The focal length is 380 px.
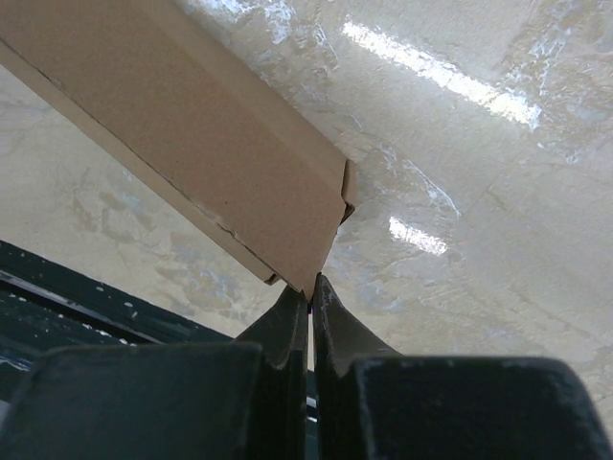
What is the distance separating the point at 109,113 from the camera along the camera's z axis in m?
0.122

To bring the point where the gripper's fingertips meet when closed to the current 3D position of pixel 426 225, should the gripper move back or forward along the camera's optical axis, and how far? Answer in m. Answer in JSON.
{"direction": "forward", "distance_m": 0.093}

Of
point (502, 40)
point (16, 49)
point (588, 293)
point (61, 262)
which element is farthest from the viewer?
point (61, 262)

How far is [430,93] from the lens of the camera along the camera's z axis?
0.214m

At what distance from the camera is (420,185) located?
0.234 metres

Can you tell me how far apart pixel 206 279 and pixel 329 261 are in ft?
0.296

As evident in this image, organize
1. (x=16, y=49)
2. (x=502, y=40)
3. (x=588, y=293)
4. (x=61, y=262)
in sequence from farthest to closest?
(x=61, y=262) > (x=588, y=293) > (x=502, y=40) > (x=16, y=49)

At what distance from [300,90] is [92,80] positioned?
122 millimetres

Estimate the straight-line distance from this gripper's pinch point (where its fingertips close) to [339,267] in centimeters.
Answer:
11.2

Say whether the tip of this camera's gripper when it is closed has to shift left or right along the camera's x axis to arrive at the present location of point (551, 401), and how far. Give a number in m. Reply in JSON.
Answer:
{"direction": "right", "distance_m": 0.021}

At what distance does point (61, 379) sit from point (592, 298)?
0.995 ft

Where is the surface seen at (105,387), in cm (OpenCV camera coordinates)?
(-1.8, 1.3, 3.1)

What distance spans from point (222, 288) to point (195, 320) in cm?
3.7

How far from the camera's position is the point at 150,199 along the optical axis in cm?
25.4

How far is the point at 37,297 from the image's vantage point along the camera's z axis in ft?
0.964

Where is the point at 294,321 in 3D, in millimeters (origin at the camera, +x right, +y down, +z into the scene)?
(-5, 21, 94)

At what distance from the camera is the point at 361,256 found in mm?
255

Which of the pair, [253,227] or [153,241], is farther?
[153,241]

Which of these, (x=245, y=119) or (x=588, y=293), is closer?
(x=245, y=119)

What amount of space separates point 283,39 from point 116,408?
0.720ft

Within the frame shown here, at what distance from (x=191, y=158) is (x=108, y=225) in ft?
0.556

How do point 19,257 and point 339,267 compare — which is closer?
point 339,267

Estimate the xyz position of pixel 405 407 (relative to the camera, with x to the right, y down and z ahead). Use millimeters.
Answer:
(7, 14, 30)

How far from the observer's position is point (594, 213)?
9.04 inches

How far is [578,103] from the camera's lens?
0.685 feet

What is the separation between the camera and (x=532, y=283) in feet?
0.821

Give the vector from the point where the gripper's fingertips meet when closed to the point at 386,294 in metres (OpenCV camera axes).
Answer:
(0.052, 0.023, 0.114)
